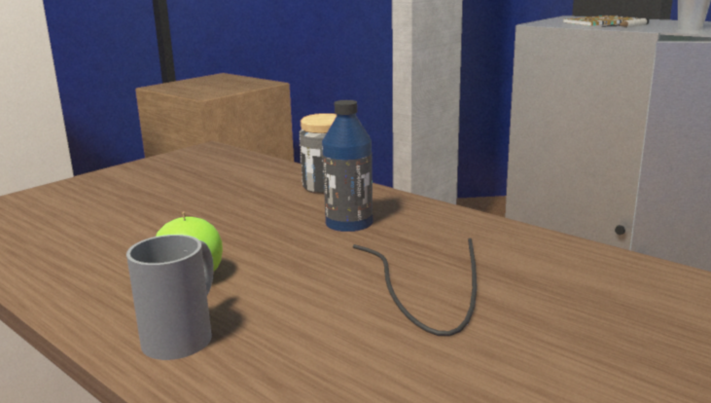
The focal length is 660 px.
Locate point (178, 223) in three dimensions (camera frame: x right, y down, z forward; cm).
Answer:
(-19.9, 2.4, 74.1)

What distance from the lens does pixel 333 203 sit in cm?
88.1

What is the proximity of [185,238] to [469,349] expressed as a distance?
0.957ft

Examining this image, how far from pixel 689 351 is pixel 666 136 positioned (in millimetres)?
1058

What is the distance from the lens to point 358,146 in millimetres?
850

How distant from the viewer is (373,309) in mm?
695

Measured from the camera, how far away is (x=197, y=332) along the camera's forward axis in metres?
0.622

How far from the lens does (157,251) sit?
0.642 metres

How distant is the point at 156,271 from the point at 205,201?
43.8 cm

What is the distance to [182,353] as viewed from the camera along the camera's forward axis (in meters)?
0.617

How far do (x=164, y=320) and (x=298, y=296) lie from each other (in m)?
0.165

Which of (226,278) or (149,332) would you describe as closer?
(149,332)

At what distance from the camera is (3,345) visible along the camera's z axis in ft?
5.441

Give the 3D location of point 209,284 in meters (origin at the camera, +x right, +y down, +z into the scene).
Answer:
(-0.151, 0.086, 0.684)

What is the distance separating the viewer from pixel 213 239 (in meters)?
0.742

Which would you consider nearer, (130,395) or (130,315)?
(130,395)

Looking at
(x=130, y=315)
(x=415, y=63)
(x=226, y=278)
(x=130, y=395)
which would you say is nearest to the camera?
(x=130, y=395)
